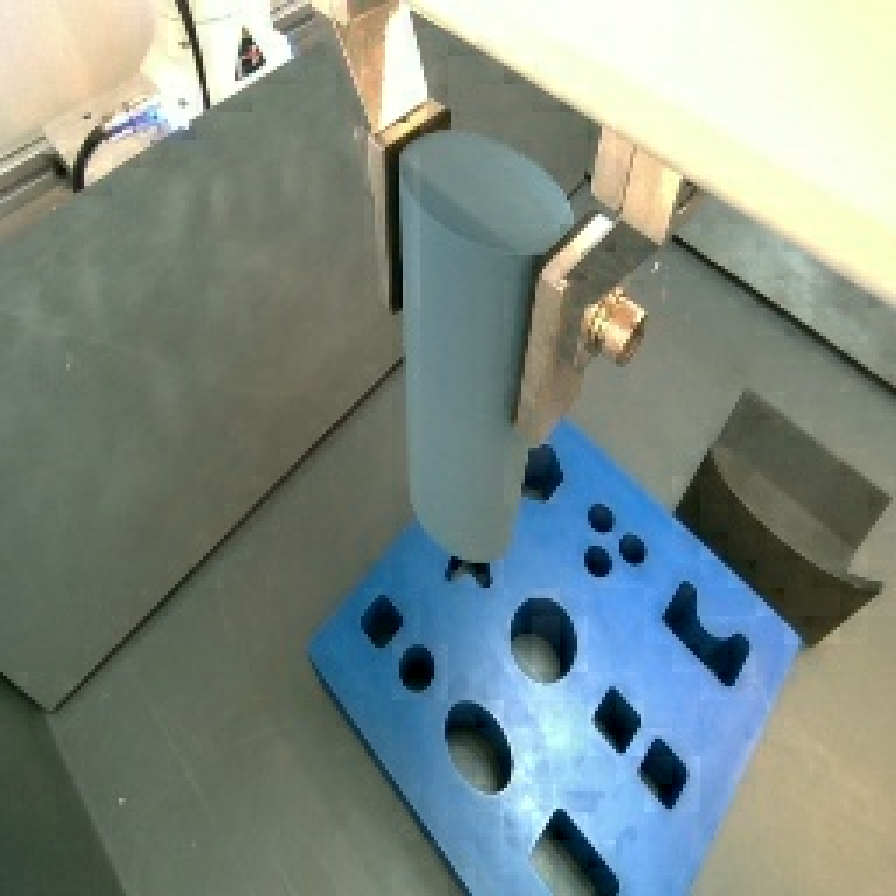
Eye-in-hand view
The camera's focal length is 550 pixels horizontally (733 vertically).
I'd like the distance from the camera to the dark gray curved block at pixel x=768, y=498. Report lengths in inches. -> 15.7
